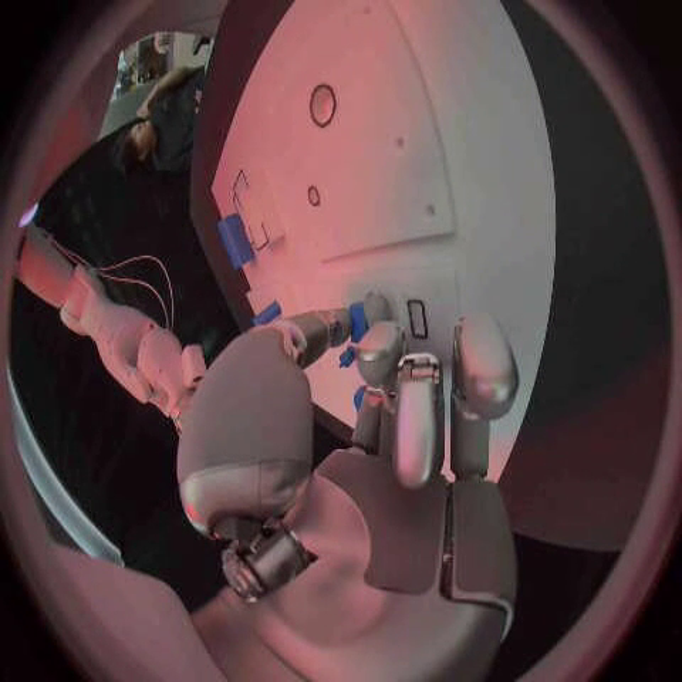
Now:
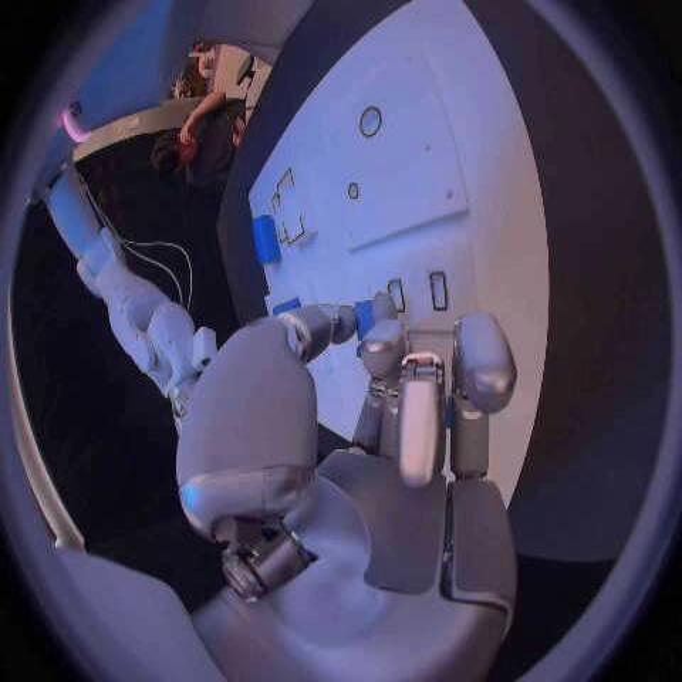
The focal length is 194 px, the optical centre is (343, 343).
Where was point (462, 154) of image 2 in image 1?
[449, 149]
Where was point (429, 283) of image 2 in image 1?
[407, 310]
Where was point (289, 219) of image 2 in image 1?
[253, 223]
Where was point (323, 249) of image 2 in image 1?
[293, 255]
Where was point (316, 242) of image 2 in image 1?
[285, 248]
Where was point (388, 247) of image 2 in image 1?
[361, 262]
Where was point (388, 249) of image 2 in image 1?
[361, 263]
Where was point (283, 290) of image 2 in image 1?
[263, 294]
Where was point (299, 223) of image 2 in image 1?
[262, 231]
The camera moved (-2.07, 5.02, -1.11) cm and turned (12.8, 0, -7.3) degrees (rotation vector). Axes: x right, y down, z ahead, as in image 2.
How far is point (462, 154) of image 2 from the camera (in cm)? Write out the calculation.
Same point in image 1: (449, 149)
Lens distortion: too large to triangulate
Depth ≈ 8.9 cm
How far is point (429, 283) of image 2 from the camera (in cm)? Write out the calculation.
Same point in image 1: (407, 310)
Lens distortion: too large to triangulate
Depth ≈ 13.4 cm
